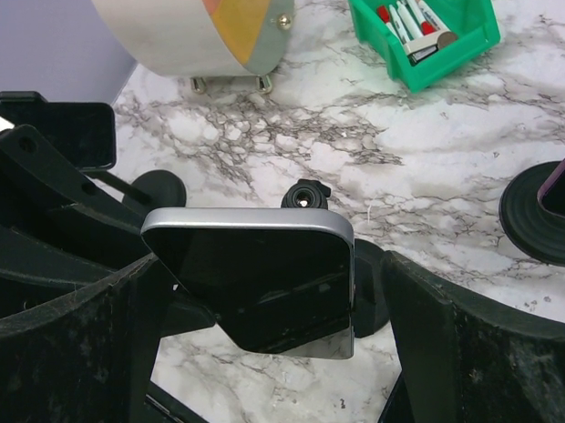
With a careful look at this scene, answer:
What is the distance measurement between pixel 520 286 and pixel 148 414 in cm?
45.5

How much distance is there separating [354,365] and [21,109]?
42.4 cm

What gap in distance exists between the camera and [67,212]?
16.1cm

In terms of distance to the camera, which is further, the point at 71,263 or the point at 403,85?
the point at 403,85

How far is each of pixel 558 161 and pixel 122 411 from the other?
444 millimetres

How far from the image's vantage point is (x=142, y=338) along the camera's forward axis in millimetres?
119

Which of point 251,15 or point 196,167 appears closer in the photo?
point 251,15

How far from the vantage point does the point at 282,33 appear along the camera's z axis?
0.531m

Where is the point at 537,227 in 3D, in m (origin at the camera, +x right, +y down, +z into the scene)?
(0.257, 0.016, 0.352)

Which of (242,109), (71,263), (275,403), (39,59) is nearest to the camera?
(71,263)

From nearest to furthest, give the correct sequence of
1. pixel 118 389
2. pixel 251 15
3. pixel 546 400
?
pixel 546 400 → pixel 118 389 → pixel 251 15

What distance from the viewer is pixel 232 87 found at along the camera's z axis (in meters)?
0.587

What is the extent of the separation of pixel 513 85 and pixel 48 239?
0.500 meters

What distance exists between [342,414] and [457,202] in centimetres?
26.5

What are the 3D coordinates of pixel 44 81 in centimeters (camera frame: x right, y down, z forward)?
(-41.3, -22.6, 62.1)

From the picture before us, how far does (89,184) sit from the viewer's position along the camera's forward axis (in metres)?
0.175

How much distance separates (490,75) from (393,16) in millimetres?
168

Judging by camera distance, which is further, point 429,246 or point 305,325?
point 429,246

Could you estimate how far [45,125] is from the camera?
34.9 cm

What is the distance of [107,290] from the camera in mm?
100

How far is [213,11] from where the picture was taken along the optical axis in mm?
393

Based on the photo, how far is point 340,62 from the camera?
0.530m

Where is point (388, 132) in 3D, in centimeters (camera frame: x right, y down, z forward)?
(13.8, -10.3, 46.3)
